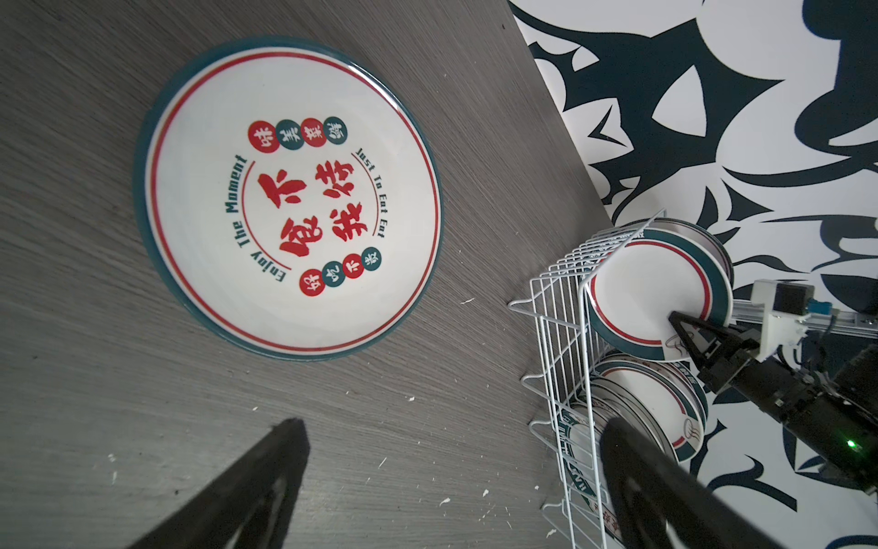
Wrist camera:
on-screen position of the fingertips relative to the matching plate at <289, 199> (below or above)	below
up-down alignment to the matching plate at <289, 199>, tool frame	up: 3.2 cm
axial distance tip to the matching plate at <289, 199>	13.9 cm
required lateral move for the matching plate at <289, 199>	left
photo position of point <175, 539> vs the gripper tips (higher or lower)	lower
